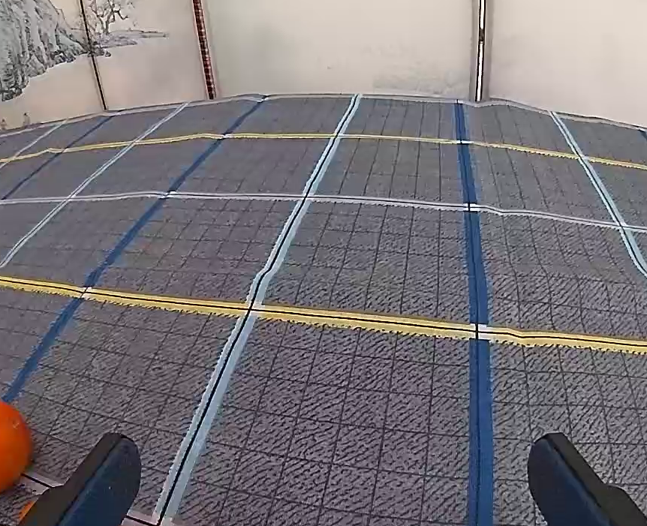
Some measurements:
Which is closest to the camera between pixel (643, 243) and the blue-grey plaid cloth located at (412, 333)? Answer in a sentence. Of pixel (643, 243) and the blue-grey plaid cloth located at (412, 333), the one in front from the camera's view is the blue-grey plaid cloth located at (412, 333).
Depth comparison between pixel (498, 332) and pixel (552, 271): which is farther? Answer in a sentence. Of pixel (498, 332) and pixel (552, 271), the more distant from the viewpoint is pixel (552, 271).
Which of pixel (492, 76) and pixel (54, 268) is at the greater distance from the camera? Answer in a sentence. Of the two, pixel (492, 76) and pixel (54, 268), the farther is pixel (492, 76).
depth from camera for pixel (420, 284)
Answer in a sentence. In this image, the depth of pixel (420, 284) is roughly 22.0 centimetres.
Give me the range from the camera to pixel (324, 410). Answer in a sentence. From the viewpoint of this photo, pixel (324, 410) is 16.7 centimetres away.
